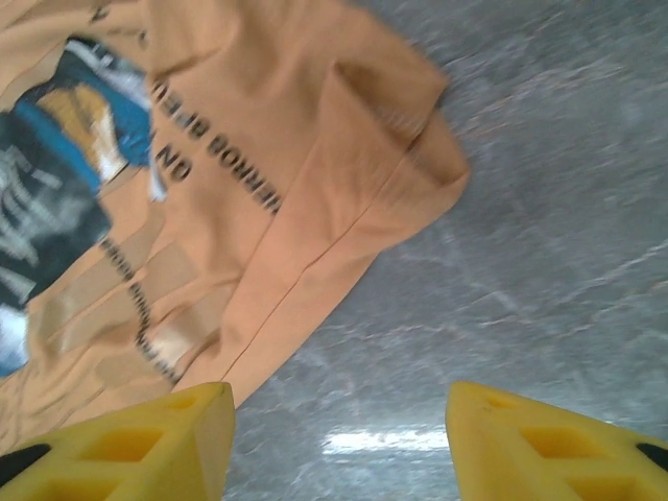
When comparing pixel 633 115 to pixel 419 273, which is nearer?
pixel 633 115

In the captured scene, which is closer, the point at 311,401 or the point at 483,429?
the point at 483,429

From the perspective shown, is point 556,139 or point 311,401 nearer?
point 556,139

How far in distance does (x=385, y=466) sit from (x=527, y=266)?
0.322 feet

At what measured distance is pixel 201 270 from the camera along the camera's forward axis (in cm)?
17.2

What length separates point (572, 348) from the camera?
0.133 meters

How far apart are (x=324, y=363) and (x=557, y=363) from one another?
3.37 inches

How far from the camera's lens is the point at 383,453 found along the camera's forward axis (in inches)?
6.46

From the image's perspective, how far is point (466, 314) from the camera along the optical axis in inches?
5.63

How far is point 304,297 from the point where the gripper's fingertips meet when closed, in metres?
0.069

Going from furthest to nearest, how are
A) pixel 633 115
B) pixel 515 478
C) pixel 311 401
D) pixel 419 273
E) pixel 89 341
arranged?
pixel 89 341
pixel 311 401
pixel 419 273
pixel 633 115
pixel 515 478

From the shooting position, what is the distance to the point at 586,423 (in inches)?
2.73

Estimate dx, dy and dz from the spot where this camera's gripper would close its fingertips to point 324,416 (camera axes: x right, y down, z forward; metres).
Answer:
(-0.006, 0.036, 0.078)

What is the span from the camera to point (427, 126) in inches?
5.34

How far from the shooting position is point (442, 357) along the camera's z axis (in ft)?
0.487

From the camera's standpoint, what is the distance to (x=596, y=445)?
64 mm

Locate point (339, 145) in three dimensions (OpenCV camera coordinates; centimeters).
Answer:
(0.0, -3.5, 14.2)

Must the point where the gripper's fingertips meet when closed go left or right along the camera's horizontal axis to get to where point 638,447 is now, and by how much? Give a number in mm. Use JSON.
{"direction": "right", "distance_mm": 46}

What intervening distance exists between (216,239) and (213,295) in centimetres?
2.7

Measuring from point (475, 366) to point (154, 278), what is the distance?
5.51 inches

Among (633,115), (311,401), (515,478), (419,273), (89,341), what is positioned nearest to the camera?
(515,478)

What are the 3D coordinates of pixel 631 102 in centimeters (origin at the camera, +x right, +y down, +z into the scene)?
(8.4, -4.1, 11.6)

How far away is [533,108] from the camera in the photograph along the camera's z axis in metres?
0.125

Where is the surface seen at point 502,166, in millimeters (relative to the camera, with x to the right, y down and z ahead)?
(53, -26, 131)

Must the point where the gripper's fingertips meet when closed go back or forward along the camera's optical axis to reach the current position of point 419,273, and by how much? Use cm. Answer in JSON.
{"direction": "forward", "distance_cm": 5.3}

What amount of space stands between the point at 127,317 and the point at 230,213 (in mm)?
80

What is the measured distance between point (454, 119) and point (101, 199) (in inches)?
6.27
